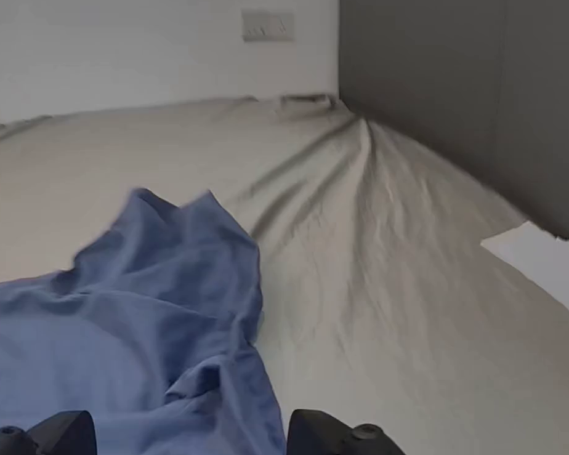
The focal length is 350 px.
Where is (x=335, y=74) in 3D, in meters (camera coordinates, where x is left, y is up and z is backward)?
(-0.204, 0.552, -1.209)

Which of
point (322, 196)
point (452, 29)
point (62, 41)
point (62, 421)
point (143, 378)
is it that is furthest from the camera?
point (62, 41)

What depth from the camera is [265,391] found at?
0.718ft

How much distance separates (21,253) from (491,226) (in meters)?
0.632

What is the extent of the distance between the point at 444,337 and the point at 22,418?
341 mm

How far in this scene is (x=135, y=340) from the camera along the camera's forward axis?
22.6 centimetres

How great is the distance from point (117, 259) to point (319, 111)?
851mm

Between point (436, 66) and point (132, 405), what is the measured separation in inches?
31.35

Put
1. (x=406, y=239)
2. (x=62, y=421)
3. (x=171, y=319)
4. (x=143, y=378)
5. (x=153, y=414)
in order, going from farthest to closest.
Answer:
(x=406, y=239) → (x=171, y=319) → (x=143, y=378) → (x=153, y=414) → (x=62, y=421)

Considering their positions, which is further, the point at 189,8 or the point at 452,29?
the point at 189,8

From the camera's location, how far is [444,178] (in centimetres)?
61.6

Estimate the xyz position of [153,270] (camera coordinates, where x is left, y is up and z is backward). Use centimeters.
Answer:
(11.1, -3.6, -28.1)

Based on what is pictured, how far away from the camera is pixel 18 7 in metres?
0.778

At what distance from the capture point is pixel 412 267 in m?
0.369

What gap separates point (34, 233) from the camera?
0.362m

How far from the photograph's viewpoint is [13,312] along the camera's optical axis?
24.0cm

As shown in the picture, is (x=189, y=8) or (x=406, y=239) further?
(x=189, y=8)

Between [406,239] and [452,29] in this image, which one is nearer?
[406,239]

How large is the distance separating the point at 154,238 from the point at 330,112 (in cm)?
82.0

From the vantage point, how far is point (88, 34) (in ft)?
3.003

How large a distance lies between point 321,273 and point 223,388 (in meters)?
0.170

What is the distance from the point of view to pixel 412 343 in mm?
275

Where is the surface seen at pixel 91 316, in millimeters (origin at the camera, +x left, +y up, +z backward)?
(156, -73, -249)
